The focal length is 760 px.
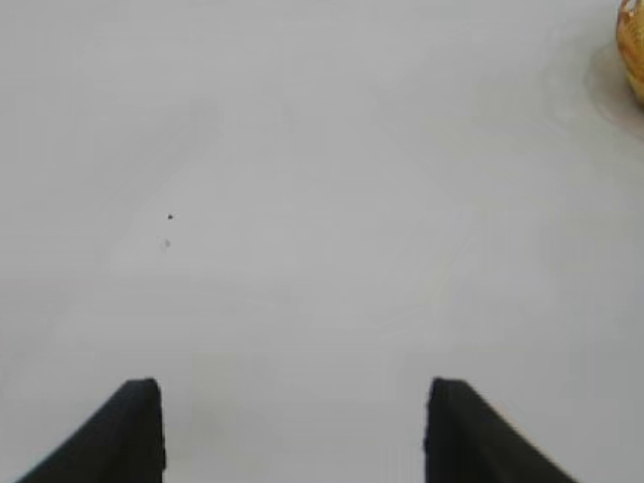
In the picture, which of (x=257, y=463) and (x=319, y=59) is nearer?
(x=257, y=463)

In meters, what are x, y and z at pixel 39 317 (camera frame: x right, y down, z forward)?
(-0.154, 0.041, 0.410)

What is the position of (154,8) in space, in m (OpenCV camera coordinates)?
(-0.127, -0.177, 0.579)

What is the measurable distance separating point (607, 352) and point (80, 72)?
1.271ft

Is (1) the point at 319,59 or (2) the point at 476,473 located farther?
(1) the point at 319,59

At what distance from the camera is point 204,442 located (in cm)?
36.2

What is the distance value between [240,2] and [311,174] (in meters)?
0.188

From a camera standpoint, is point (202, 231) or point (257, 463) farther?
point (202, 231)

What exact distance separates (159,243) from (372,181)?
0.132 m

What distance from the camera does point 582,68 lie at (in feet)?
1.708

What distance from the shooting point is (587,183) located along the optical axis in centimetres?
45.6

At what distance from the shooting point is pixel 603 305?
1.317 ft

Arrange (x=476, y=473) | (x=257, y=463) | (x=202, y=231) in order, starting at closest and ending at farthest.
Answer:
1. (x=476, y=473)
2. (x=257, y=463)
3. (x=202, y=231)

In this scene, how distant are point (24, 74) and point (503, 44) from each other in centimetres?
33.5

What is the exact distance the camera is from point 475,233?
43.5 centimetres

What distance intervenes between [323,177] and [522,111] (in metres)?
0.138

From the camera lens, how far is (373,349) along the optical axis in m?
0.390

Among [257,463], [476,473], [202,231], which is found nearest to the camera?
[476,473]

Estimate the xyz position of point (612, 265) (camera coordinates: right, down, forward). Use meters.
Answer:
(0.156, 0.013, 0.417)

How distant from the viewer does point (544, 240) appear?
430 millimetres

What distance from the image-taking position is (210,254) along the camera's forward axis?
43.2 cm

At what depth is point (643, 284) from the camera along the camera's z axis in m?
0.409

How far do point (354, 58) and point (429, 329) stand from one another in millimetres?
225
